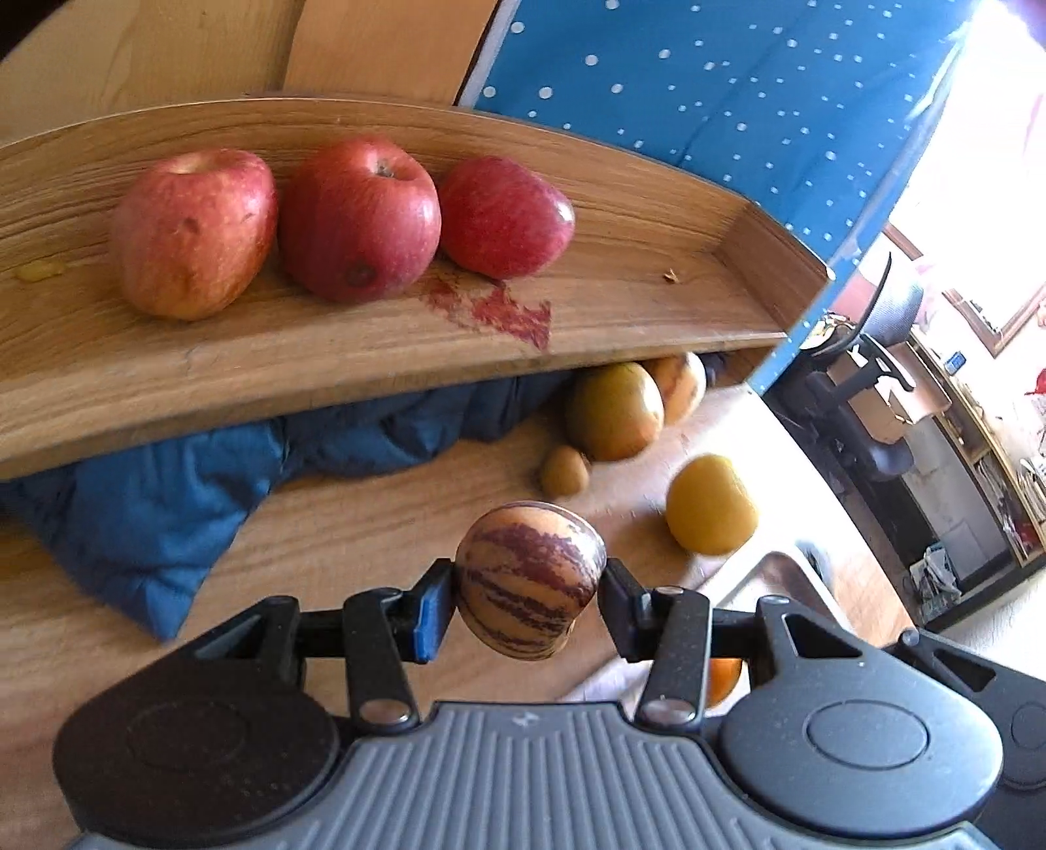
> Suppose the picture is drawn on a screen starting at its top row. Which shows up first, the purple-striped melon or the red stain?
the red stain
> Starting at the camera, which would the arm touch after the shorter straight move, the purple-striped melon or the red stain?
the purple-striped melon
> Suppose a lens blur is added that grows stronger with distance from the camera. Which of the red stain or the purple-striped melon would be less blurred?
the purple-striped melon
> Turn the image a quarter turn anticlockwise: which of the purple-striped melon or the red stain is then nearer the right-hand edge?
the purple-striped melon
